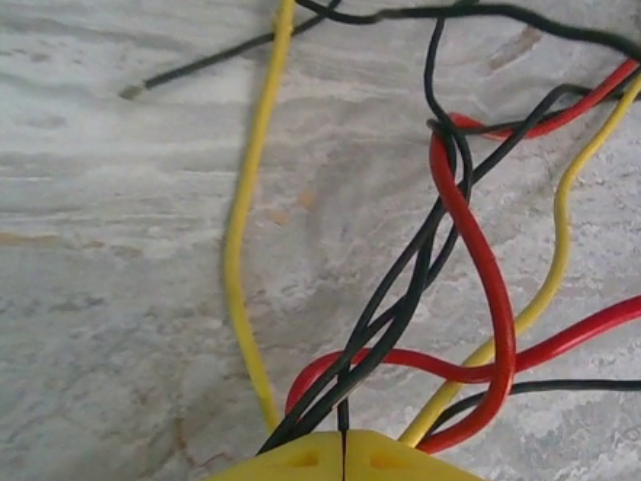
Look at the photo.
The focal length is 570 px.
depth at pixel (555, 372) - 148 mm
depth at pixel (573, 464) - 148 mm
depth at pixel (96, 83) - 111 mm
